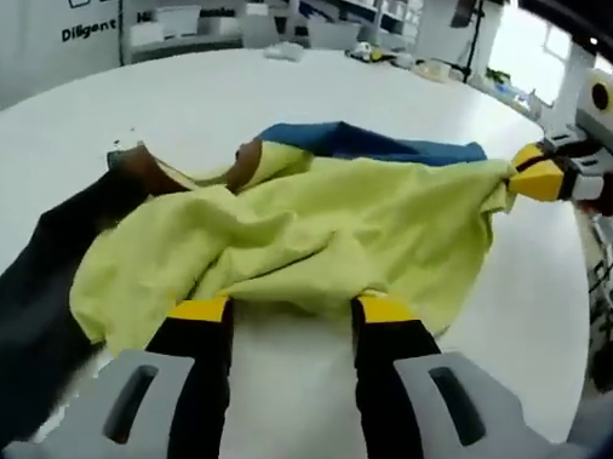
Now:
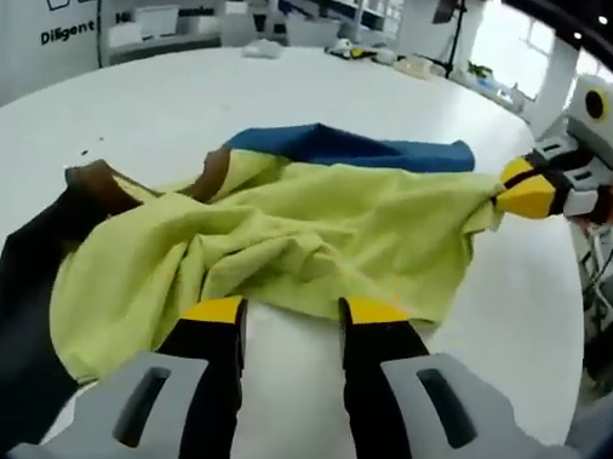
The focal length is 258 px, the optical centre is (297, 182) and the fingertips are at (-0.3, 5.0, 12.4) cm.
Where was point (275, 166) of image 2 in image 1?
[302, 159]
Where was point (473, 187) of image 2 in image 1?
[487, 171]
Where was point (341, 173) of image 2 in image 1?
[363, 167]
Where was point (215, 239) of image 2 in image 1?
[243, 226]
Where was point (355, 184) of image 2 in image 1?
[376, 177]
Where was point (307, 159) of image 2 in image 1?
[331, 154]
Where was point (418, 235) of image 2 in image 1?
[433, 220]
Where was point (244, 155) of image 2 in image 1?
[274, 147]
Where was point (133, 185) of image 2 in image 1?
[172, 170]
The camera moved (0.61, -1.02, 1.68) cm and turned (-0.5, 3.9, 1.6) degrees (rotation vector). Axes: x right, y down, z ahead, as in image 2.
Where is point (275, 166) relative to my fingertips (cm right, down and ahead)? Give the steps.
In image 1: (302, 159)
Lens distortion: small
Corrected for the turn = (302, 159) rotated by (0.5, -3.9, -1.6) degrees = (284, 157)
Disparity in x = 284 - 275 = 9 px, too small to triangulate
Depth: about 24.1 cm
Right of the camera = (x - centre x) * depth / focal length = (275 - 297) * 24.1 / 258 = -2.1 cm
Down from the camera = (y - centre y) * depth / focal length = (166 - 182) * 24.1 / 258 = -1.5 cm
From the fingertips = (right, down, depth) - fingertips = (-2.1, -1.5, 24.1) - (-0.3, 5.0, 12.4) = (-1.8, -6.5, 11.7) cm
If I closed now, would that point be between the fingertips? no
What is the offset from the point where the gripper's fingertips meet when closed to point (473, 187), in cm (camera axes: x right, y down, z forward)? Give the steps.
In image 1: (487, 171)
Lens distortion: too large to triangulate
Depth: about 14.9 cm
Right of the camera: about 12.3 cm
Down from the camera: about 0.3 cm
From the fingertips = (right, down, depth) - fingertips = (12.3, 0.3, 14.9) - (-0.3, 5.0, 12.4) = (12.6, -4.7, 2.5) cm
If I closed now, would that point be between the fingertips? no
